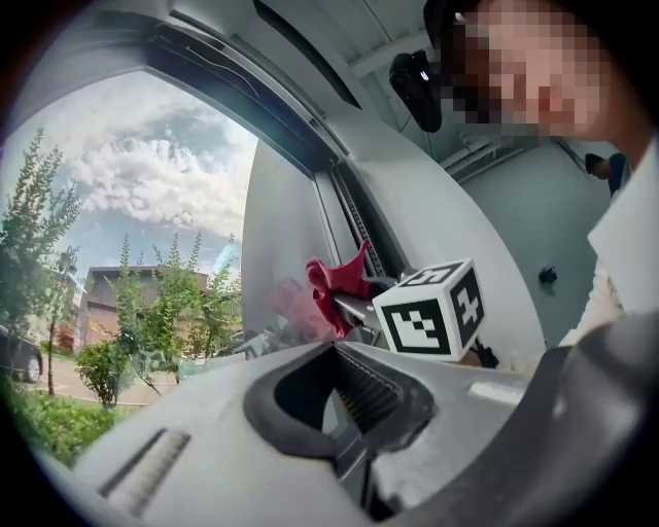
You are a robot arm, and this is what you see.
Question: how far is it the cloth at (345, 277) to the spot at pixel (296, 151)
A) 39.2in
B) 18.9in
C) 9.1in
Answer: B) 18.9in

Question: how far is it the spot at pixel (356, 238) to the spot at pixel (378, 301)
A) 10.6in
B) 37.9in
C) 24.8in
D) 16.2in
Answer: A) 10.6in

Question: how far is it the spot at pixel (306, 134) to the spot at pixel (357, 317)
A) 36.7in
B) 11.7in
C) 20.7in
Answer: C) 20.7in

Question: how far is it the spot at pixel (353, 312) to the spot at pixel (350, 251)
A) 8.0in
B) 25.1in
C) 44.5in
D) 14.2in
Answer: A) 8.0in

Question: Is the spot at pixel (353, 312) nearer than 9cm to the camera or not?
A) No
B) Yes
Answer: A) No

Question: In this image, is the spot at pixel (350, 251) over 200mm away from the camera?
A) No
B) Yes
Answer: B) Yes

